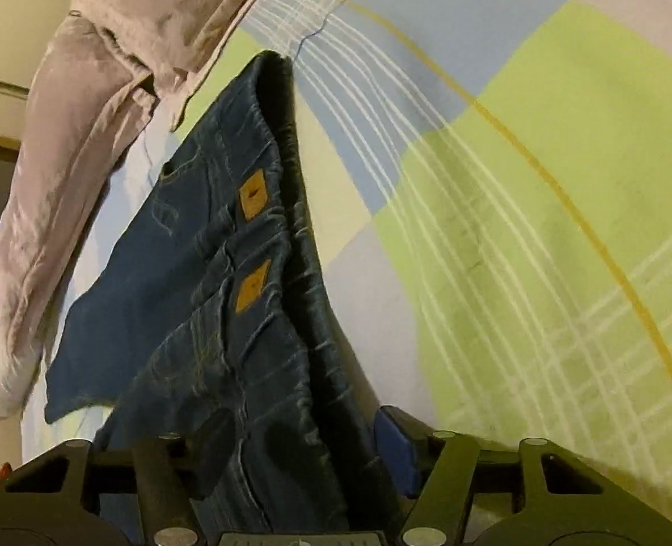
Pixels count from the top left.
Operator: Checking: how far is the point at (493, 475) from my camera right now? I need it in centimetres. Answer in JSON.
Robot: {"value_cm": 8.5}
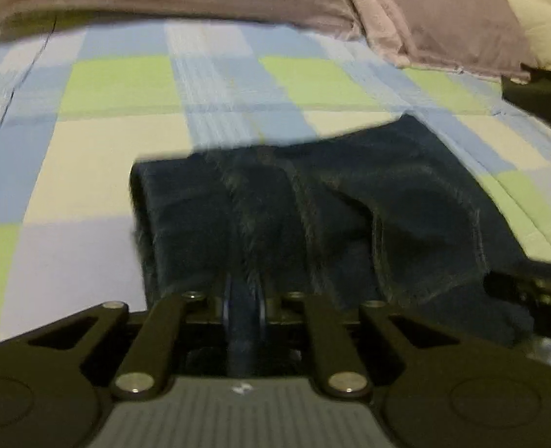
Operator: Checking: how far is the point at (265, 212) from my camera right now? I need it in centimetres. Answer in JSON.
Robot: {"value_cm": 20.5}
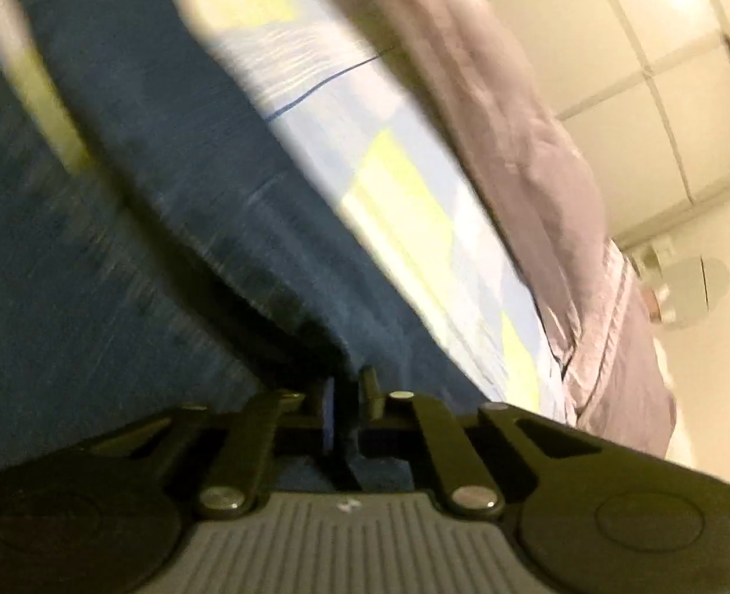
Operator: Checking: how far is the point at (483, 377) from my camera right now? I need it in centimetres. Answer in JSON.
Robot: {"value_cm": 40.4}
